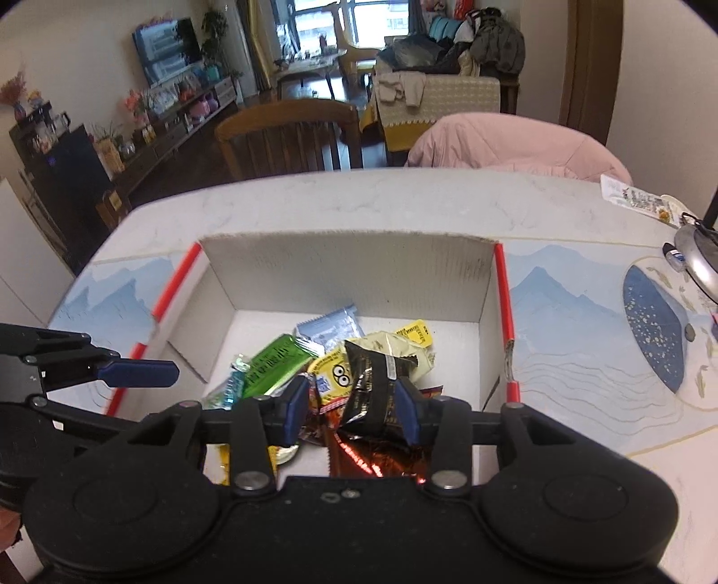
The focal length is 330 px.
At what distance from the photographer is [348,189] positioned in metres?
0.51

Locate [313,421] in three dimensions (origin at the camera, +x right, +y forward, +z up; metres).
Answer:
(-0.031, 0.251, -0.090)

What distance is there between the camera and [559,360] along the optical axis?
0.28m

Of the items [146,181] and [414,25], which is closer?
[146,181]

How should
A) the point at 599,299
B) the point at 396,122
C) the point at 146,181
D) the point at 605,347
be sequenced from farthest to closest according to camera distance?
the point at 146,181
the point at 396,122
the point at 599,299
the point at 605,347

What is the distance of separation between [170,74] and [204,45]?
0.81 meters

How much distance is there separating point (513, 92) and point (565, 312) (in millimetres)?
1778

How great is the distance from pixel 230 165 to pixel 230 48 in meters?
3.91

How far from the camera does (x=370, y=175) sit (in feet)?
1.73

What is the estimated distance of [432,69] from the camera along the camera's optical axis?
1.51m

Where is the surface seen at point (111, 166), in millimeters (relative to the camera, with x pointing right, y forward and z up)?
(-1849, 1905, 1067)

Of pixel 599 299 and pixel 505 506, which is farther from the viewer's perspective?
pixel 599 299

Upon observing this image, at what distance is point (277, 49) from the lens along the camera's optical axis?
3.61 m

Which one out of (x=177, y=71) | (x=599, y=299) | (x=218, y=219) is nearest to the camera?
(x=599, y=299)

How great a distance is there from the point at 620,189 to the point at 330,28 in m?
4.60

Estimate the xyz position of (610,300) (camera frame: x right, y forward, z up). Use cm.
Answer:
(30.5, 31.0, 0.7)

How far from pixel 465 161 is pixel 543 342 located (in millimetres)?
494

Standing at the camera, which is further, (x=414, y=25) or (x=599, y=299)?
(x=414, y=25)

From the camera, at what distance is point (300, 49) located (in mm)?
3572

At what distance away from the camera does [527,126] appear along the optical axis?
0.55 meters

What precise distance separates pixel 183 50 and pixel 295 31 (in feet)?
5.37

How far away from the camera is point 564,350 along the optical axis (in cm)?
28.6

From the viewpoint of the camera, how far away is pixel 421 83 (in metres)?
1.45
